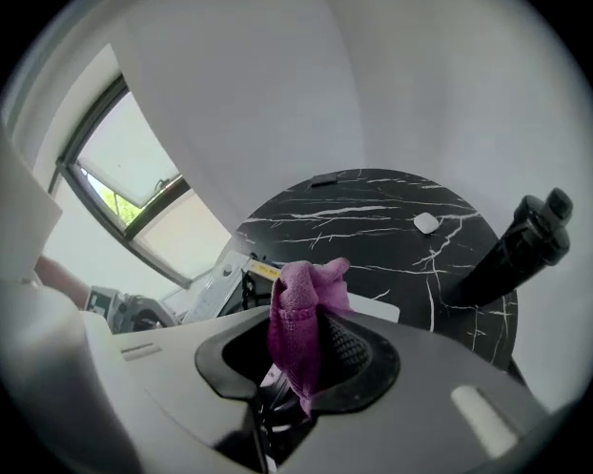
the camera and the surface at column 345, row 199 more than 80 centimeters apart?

No.

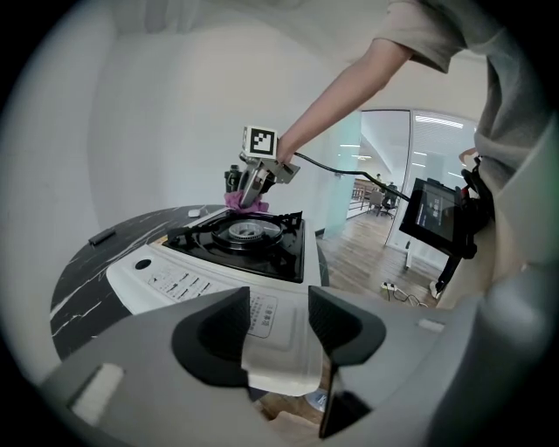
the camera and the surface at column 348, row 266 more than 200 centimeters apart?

No.

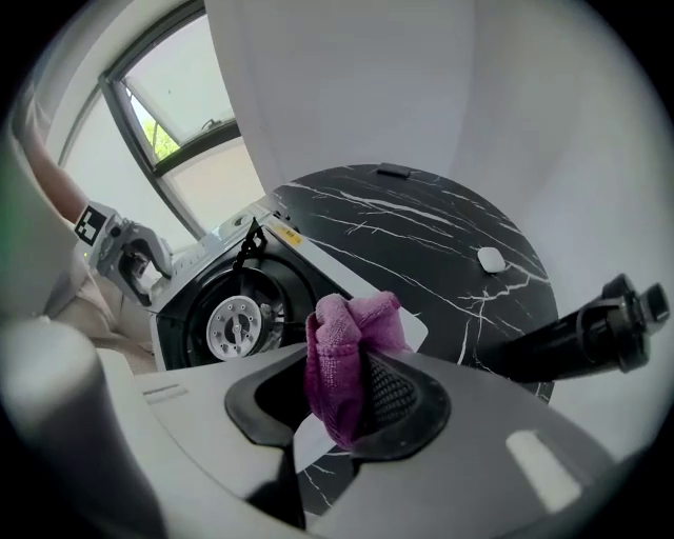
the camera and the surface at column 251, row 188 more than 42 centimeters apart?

Yes.

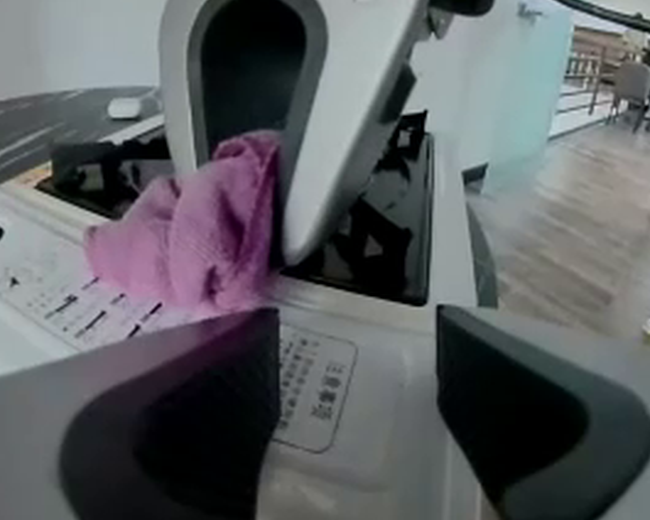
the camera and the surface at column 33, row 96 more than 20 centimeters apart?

Yes.

